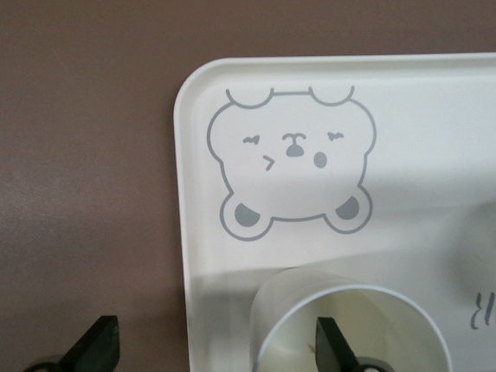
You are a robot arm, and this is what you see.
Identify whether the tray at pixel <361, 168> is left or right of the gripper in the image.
For the tray at pixel <361, 168>, it's right.
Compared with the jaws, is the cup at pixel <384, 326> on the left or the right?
My answer: right.
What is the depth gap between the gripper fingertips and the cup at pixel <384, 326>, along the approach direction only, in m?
Approx. 0.020 metres.
